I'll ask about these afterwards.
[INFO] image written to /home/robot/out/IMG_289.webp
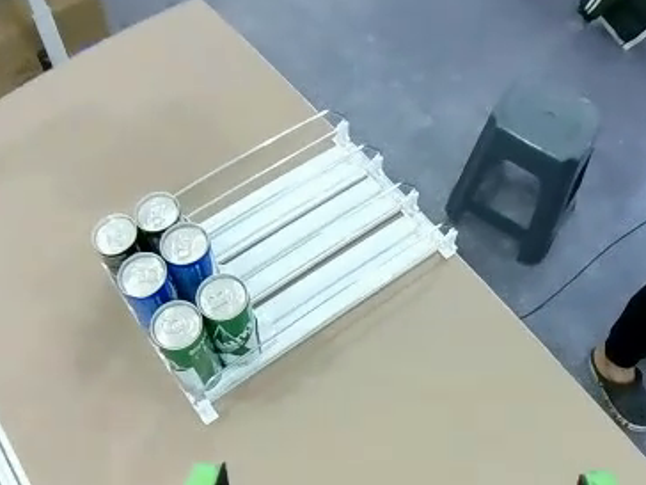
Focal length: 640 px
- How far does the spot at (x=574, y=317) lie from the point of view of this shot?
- Roughly 5.6 feet.
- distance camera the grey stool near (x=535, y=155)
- Roughly 5.0 feet.
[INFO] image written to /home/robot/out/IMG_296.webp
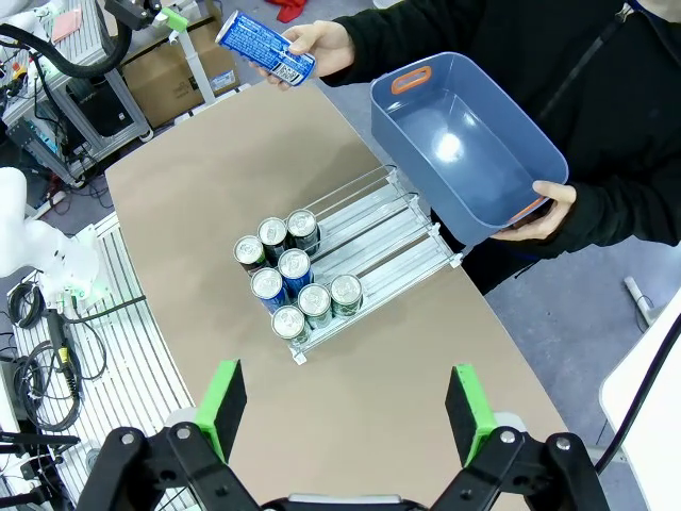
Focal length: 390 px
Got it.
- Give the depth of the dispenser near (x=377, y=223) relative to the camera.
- Roughly 2.6 feet.
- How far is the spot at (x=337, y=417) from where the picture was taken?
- Roughly 2.2 feet.
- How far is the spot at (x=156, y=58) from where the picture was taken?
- Roughly 5.4 feet.
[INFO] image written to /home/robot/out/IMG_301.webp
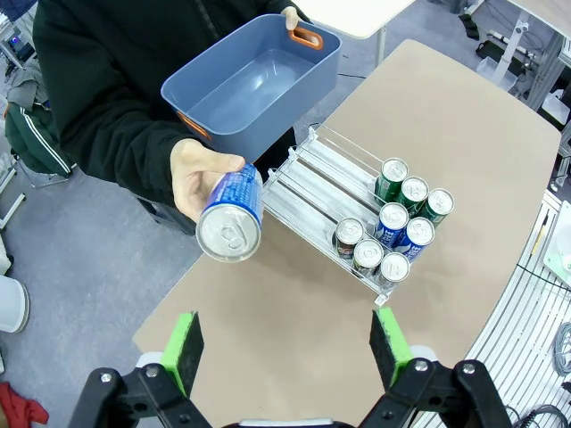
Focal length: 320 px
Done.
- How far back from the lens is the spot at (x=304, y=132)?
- Roughly 6.2 feet.
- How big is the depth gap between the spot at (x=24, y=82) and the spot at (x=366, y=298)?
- Roughly 2.2 feet.
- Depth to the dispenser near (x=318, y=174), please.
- Roughly 2.5 feet.
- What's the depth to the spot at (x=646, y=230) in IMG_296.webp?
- Roughly 1.6 feet.
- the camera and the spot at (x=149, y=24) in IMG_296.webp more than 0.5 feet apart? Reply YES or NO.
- YES.
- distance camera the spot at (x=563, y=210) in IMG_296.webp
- Roughly 1.5 feet.
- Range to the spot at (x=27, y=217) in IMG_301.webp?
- Roughly 6.4 feet.
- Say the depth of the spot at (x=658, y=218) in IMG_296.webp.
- Roughly 1.5 feet.
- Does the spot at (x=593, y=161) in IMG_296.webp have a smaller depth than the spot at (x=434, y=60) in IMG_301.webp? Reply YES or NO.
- YES.
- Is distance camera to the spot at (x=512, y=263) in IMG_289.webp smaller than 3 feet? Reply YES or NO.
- NO.
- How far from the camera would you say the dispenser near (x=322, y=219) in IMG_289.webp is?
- Roughly 2.7 feet.
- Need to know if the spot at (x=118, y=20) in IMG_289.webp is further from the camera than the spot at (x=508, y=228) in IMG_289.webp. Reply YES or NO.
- YES.
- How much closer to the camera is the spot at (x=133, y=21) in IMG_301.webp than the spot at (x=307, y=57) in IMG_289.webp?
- 5.9 feet.
